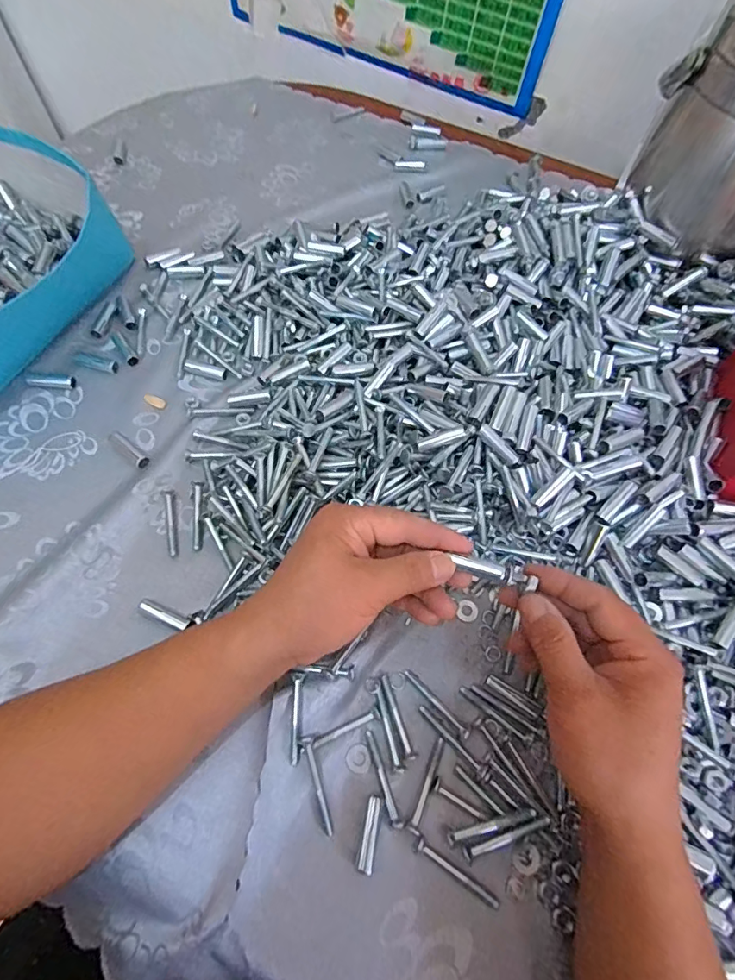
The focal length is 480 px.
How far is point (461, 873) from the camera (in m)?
0.28
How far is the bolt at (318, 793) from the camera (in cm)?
30.4
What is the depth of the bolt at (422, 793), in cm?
30.8
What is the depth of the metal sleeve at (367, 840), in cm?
29.5
